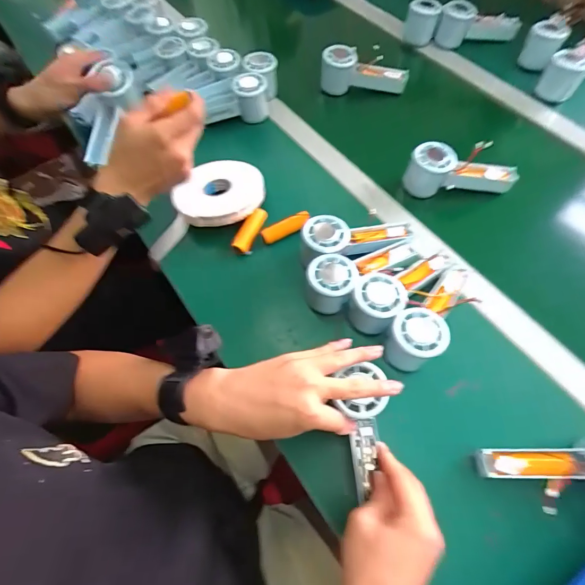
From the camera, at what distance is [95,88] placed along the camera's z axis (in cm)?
48.5

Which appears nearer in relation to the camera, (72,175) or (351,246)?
(351,246)

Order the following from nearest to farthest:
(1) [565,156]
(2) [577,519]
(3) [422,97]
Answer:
(2) [577,519] → (3) [422,97] → (1) [565,156]

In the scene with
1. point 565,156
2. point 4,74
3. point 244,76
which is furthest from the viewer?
point 565,156

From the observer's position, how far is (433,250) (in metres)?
0.46

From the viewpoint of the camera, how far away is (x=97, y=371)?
0.41m

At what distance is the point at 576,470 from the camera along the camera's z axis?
0.33m

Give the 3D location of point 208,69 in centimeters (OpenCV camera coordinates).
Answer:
(-14.9, -39.8, 62.9)

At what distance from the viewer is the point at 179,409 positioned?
13.26 inches

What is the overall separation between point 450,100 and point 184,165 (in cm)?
79.4

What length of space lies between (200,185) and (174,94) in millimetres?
177

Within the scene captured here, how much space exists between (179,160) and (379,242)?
0.867 feet

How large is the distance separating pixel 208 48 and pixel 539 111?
0.61 m

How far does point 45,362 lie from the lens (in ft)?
1.24

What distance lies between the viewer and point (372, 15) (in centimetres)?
78.0

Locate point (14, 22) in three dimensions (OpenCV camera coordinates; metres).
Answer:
(-0.737, -0.716, 0.935)

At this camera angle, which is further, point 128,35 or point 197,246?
point 128,35

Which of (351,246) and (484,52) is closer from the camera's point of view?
(351,246)

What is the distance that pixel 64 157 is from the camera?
3.920ft

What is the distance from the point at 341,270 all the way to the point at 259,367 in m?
0.16

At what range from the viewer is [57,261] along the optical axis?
37.0 cm

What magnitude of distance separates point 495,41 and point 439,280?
593mm

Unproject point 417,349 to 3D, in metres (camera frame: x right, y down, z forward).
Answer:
(0.133, 0.060, 0.375)
